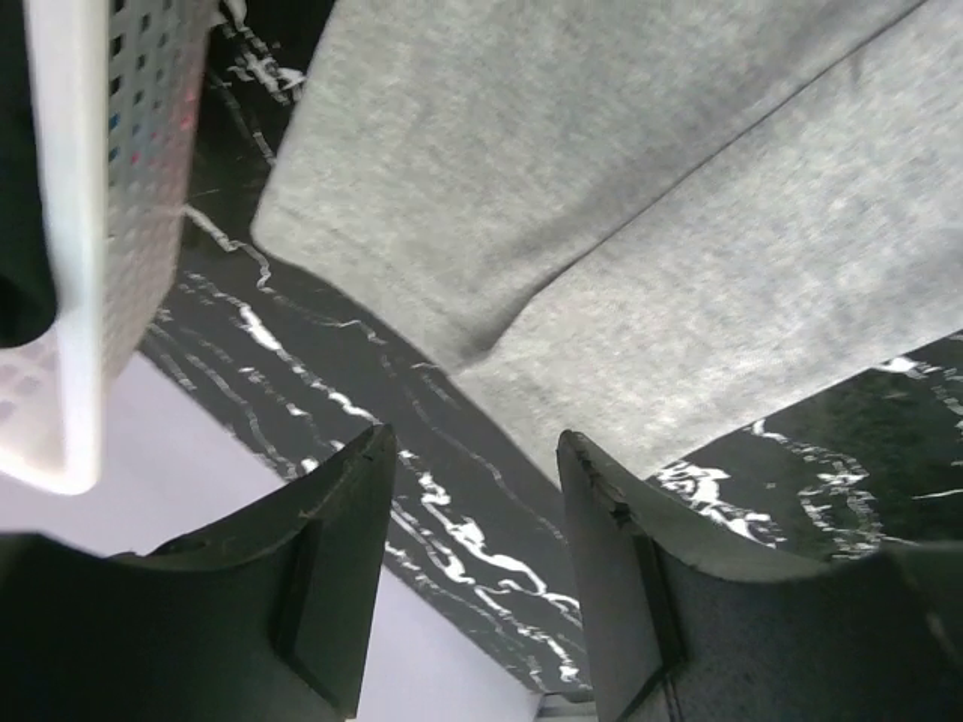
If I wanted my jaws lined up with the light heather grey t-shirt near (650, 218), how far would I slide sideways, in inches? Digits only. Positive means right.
2.1
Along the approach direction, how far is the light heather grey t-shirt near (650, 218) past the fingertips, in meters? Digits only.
0.070
